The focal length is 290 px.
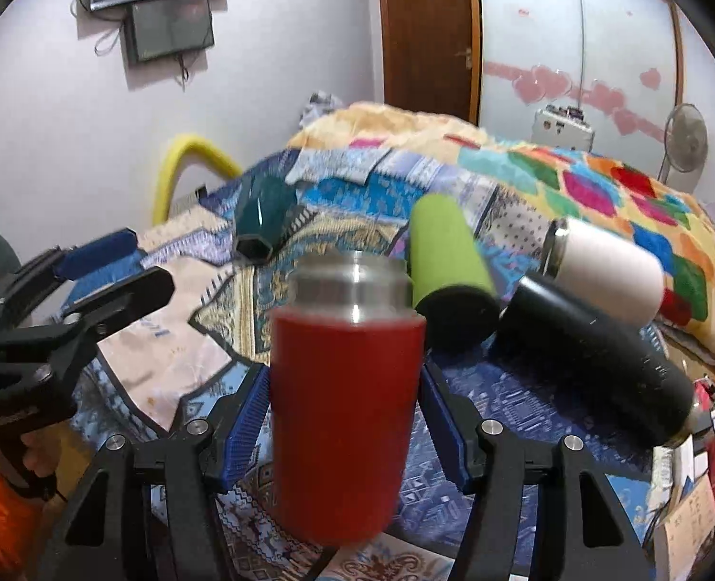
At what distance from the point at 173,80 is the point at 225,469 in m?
1.400

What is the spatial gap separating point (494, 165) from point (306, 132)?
0.494 metres

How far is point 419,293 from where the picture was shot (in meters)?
0.200

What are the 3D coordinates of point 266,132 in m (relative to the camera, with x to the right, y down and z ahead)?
(-0.495, -0.889, 1.434)

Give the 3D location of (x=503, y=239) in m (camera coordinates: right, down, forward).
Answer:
(0.262, -0.091, 0.478)

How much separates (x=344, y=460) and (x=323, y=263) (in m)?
0.071

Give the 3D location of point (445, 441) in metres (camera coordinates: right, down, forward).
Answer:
(0.027, 0.046, 0.079)

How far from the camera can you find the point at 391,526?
121 millimetres

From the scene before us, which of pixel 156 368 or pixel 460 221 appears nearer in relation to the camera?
pixel 156 368

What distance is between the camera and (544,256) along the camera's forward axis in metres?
0.258

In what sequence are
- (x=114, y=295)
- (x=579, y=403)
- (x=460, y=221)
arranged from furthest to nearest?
1. (x=460, y=221)
2. (x=579, y=403)
3. (x=114, y=295)

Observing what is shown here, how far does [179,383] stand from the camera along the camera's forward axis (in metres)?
0.182

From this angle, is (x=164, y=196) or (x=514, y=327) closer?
(x=514, y=327)

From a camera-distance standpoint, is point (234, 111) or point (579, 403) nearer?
point (579, 403)

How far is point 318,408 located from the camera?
0.304ft

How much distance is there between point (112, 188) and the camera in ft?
2.605

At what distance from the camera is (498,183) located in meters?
0.483

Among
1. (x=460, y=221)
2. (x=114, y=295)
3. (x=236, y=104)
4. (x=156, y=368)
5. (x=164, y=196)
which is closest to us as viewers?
(x=114, y=295)

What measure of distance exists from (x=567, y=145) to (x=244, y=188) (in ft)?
5.455

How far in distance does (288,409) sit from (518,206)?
0.522 metres

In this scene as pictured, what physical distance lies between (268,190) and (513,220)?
0.410 m

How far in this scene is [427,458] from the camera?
0.505 feet

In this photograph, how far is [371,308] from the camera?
100 millimetres
